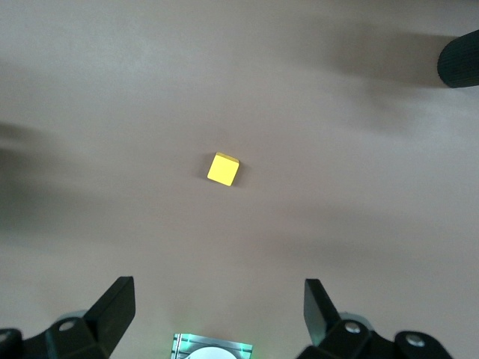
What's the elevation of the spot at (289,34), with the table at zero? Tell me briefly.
Its height is 0.000 m.

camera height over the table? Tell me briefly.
It's 0.609 m up.

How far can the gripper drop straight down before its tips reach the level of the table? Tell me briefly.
I'd estimate 0.462 m.

